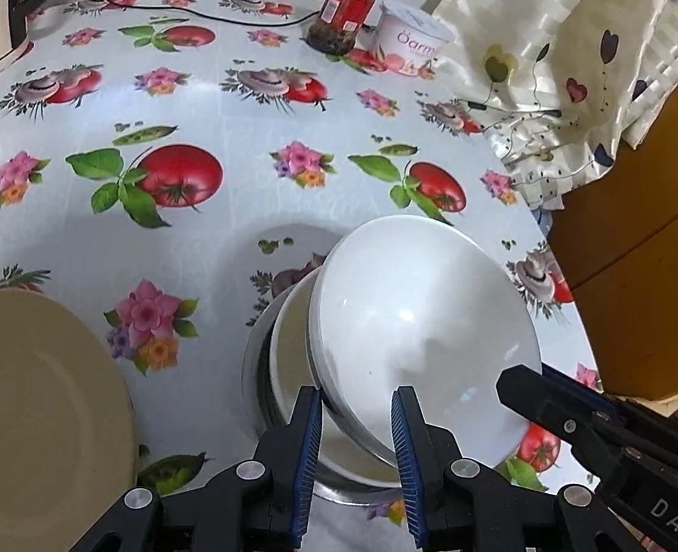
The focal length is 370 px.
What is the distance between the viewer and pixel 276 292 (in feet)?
0.789

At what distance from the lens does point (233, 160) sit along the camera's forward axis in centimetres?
28.4

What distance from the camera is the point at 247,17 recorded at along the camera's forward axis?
432mm

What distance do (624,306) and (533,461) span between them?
838 millimetres

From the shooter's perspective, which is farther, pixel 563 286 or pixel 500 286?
pixel 563 286

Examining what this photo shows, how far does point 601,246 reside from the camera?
0.857 metres

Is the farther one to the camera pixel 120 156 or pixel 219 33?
pixel 219 33

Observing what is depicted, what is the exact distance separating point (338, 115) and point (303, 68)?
0.097 metres

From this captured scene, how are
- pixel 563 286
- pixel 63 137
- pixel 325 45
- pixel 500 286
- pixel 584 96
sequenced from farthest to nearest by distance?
pixel 584 96, pixel 325 45, pixel 563 286, pixel 63 137, pixel 500 286

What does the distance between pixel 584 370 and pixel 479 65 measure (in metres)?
0.538

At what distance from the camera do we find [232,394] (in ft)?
0.651

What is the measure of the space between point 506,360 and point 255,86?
0.343m

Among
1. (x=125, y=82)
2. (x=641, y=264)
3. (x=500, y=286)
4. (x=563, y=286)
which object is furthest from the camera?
(x=641, y=264)

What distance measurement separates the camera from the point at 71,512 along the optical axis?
0.405 feet

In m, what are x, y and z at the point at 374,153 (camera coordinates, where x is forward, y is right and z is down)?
(0.354, 0.034, -0.121)

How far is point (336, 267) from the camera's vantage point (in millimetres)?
139

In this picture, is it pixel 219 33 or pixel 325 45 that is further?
pixel 325 45

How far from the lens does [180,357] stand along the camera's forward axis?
0.197m

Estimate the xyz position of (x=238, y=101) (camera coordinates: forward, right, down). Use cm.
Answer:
(32.4, -9.7, -17.0)

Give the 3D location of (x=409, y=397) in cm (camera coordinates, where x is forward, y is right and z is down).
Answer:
(11.0, 2.2, 3.7)

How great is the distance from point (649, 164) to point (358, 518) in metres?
1.048

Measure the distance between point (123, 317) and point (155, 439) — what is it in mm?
74

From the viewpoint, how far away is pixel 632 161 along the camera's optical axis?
739mm
